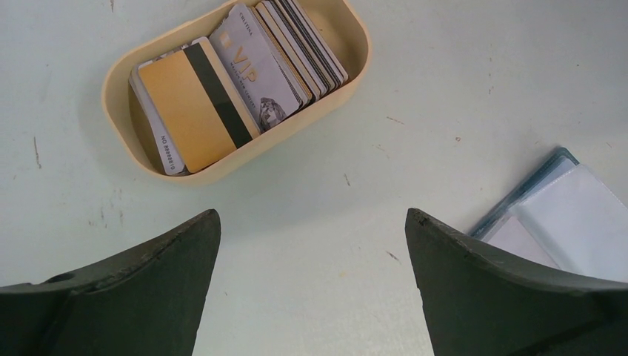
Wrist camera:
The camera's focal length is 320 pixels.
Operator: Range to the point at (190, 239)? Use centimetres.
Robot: Around 11.4 centimetres.
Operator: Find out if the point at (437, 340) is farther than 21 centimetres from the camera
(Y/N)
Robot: N.
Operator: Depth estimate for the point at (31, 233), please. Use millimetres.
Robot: Around 232 millimetres.
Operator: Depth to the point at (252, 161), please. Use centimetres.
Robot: Around 25.5 centimetres.
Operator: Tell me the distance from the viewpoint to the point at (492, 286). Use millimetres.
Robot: Around 77 millimetres.
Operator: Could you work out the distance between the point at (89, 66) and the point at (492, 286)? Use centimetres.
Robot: Around 31.3 centimetres.
